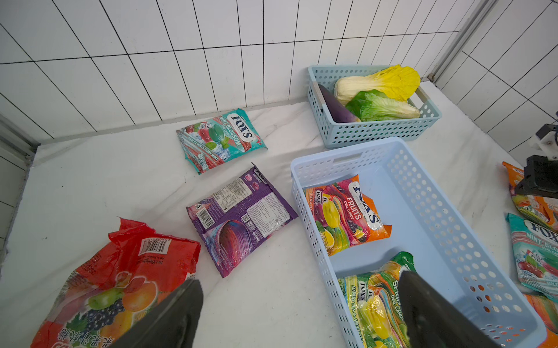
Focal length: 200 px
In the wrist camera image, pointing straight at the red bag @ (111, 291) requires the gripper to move down.
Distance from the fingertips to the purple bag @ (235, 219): 259 millimetres.
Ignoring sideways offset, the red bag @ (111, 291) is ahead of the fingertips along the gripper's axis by 89 millimetres.
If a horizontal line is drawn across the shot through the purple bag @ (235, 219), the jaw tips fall below it.
